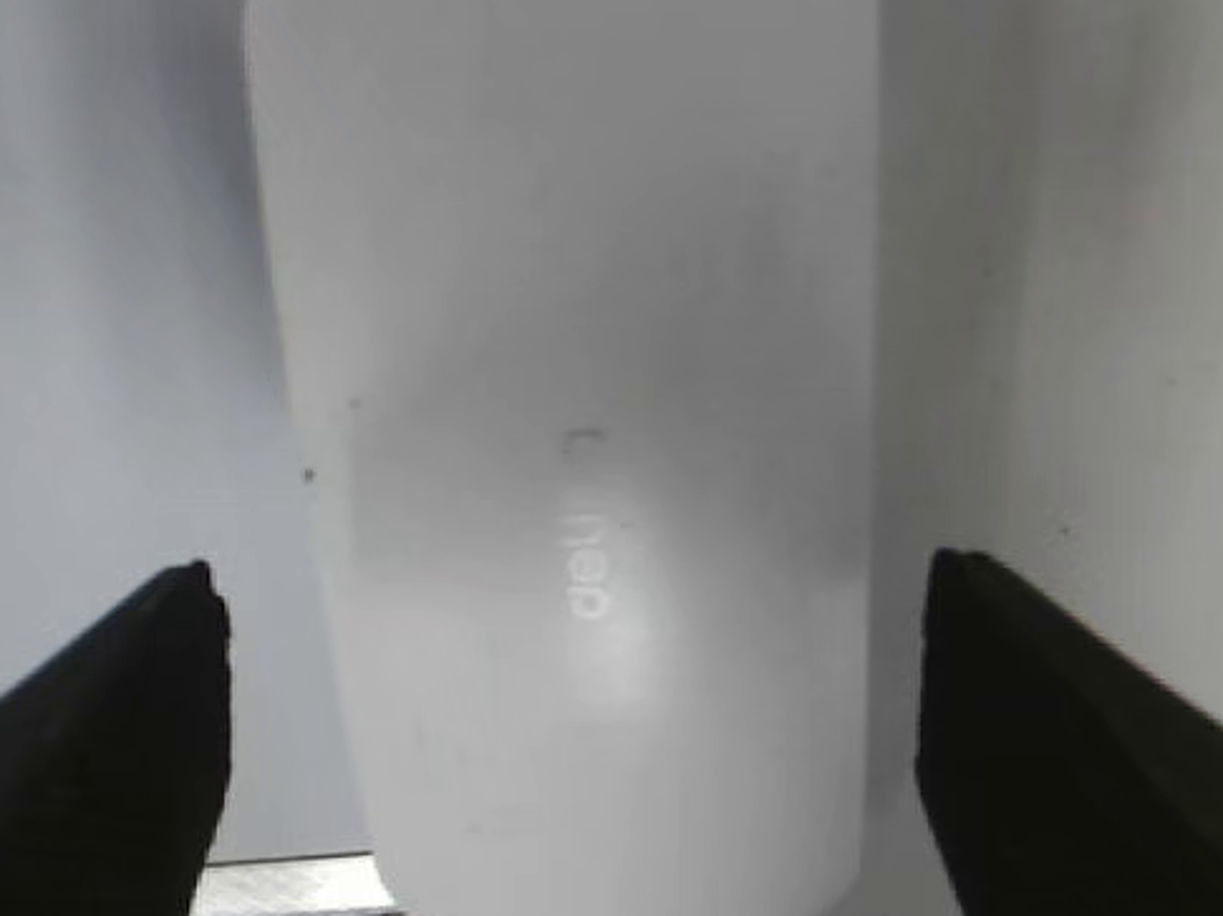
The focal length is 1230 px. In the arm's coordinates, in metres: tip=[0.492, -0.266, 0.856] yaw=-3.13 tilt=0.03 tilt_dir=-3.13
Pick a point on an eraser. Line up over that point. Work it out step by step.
Eraser: at (568, 329)
Spot straight below the gripper: (564, 537)
Error right in the image ≈ 0.000 m
Error up in the image ≈ 0.024 m
Image right, in the arm's axes = (cos(yaw), sin(yaw)) = (cos(-3.13), sin(-3.13)) = (-1.000, -0.012)
Image up, in the arm's axes = (-sin(yaw), cos(yaw)) = (0.012, -1.000)
Move = error right × image right + error up × image up = 0.000 × (-1.000, -0.012) + 0.024 × (0.012, -1.000) = (0.000, -0.024) m
Goal = tip + move = (0.492, -0.266) + (0.000, -0.024) = (0.492, -0.290) m
Distance to move = √(0.000² + (-0.024)²) = 0.024 m
Lined up already (within 0.02 m)? 0.024 ≥ 0.02, so no
